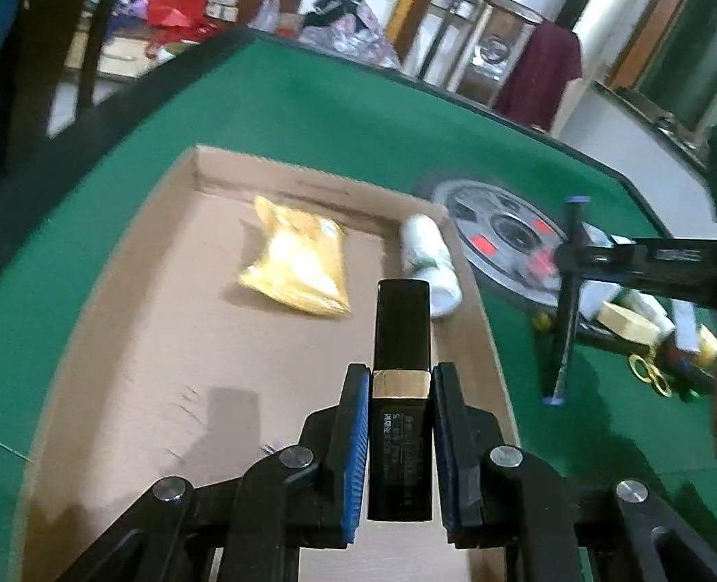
Operator: Is pixel (564,113) more than 110 in from where the picture was taken?
a. Yes
b. No
Robot: b
Operator: Estimate the camera's range to pixel (403,497).
a. 7.1 in
b. 3.9 in
Robot: b
Operator: How far into the scene is pixel (514,70), counting from the camera?
a. 28.8 in
b. 45.8 in
Robot: b
Operator: camera to pixel (429,528) distance pls
a. 23.4 in
b. 7.1 in
c. 12.9 in
Robot: b
Operator: Is pixel (537,305) in excess of 20 in from the lens?
a. No
b. Yes
Robot: a
